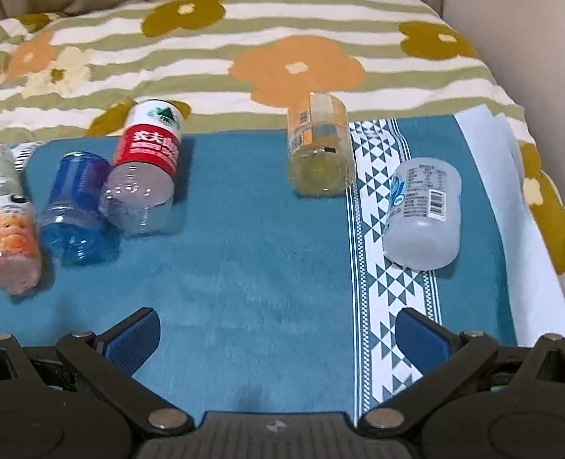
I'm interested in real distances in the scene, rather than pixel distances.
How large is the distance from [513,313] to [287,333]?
0.171 meters

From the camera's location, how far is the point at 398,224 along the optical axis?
10.12 inches

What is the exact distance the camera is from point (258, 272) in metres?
0.294

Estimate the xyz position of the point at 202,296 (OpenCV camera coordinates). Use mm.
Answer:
(-63, 53, 284)

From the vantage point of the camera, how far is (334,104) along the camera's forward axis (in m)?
0.321

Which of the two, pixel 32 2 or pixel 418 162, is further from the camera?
pixel 32 2

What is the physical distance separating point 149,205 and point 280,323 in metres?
0.145

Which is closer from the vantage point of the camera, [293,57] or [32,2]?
[293,57]

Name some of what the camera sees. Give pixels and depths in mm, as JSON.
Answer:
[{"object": "blue cloth", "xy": [249, 256], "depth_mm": 302}, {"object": "flowered striped quilt", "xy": [294, 34], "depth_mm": 824}, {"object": "white cup", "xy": [425, 212], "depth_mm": 247}, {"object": "yellow cup", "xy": [321, 148], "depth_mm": 288}]

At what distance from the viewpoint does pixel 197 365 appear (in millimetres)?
253

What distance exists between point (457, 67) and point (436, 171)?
23.67 inches

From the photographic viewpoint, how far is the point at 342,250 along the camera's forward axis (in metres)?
0.302

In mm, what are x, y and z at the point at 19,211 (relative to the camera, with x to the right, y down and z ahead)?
(-248, -16, 284)

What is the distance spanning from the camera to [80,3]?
1.146 m

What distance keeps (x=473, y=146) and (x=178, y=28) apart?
853 millimetres

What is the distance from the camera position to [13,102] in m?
0.781

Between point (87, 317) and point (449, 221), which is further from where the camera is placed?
point (87, 317)

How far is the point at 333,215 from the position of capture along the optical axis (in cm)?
32.1
